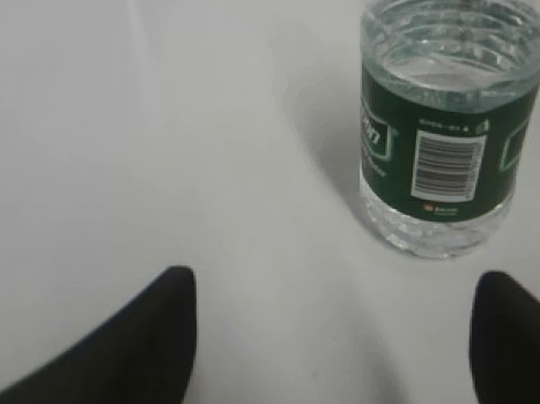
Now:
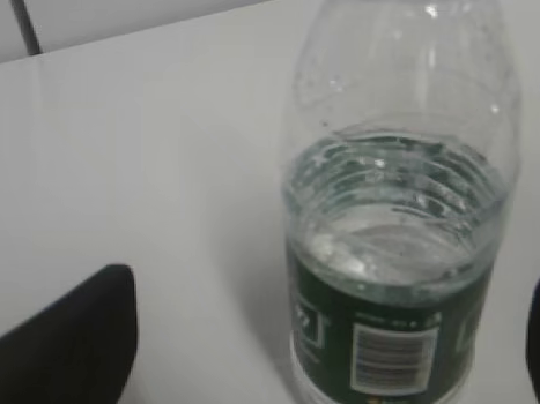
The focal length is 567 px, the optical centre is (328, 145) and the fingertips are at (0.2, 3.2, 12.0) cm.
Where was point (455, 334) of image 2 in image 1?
[499, 149]
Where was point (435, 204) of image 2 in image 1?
[490, 55]
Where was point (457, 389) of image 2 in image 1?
[499, 210]
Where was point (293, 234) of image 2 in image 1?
[369, 57]
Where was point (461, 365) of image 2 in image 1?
[504, 187]
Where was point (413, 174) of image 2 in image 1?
[471, 25]
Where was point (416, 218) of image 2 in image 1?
[472, 67]
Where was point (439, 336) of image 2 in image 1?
[486, 145]
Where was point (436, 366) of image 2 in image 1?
[482, 177]
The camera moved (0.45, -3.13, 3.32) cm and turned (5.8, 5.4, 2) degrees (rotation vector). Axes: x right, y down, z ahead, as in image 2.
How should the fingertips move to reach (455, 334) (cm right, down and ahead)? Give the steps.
Same point in image 1: (499, 149)
Lens distortion: small
With the camera's turn undone = (499, 149) rotated by (-5.8, -5.4, -2) degrees = (444, 201)
Parallax in y = 201 - 334 = -133 px
Pixels from centre = 201 - 145 = 56 px
Depth = (focal length · move down - pixels from centre · move ahead) / parallax = (567 · (-3.13) - 56 · 3.32) / (-133) = (-1774.71 - 185.92) / (-133) = -1960.63 / (-133) = 14.7 cm
Right of the camera = (x - centre x) · depth / focal length = (455 - 328) · 14.7 / 567 = 3.3 cm
Down from the camera = (y - centre y) · depth / focal length = (334 - 145) · 14.7 / 567 = 4.9 cm
From the fingertips = (right, down, depth) - fingertips = (3.3, 4.9, 14.7) - (0.2, 3.2, 12.0) = (3.1, 1.7, 2.7) cm
If I closed now, would that point be between the fingertips? no
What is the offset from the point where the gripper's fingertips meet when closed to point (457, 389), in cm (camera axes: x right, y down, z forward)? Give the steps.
Same point in image 1: (499, 210)
Lens distortion: small
With the camera's turn undone = (499, 210) rotated by (-5.8, -5.4, -2) degrees = (448, 262)
Parallax in y = 262 - 389 = -127 px
Pixels from centre = 262 - 145 = 117 px
Depth = (focal length · move down - pixels from centre · move ahead) / parallax = (567 · (-3.13) - 117 · 3.32) / (-127) = (-1774.71 - 388.44) / (-127) = -2163.15 / (-127) = 17.0 cm
Right of the camera = (x - centre x) · depth / focal length = (457 - 328) · 17.0 / 567 = 3.9 cm
Down from the camera = (y - centre y) · depth / focal length = (389 - 145) · 17.0 / 567 = 7.3 cm
From the fingertips = (right, down, depth) - fingertips = (3.9, 7.3, 17.0) - (0.2, 3.2, 12.0) = (3.7, 4.1, 5.0) cm
If I closed now, would that point be between the fingertips? no
